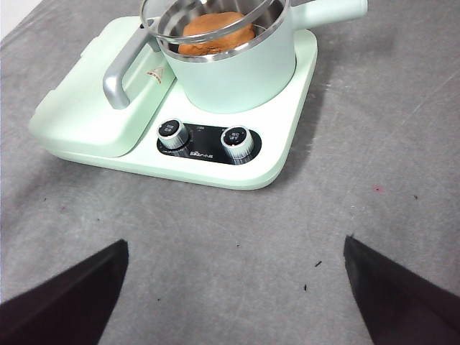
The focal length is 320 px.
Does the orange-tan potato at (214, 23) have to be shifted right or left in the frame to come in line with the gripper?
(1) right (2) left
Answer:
1
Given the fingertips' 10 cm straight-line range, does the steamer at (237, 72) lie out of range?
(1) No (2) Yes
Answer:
2
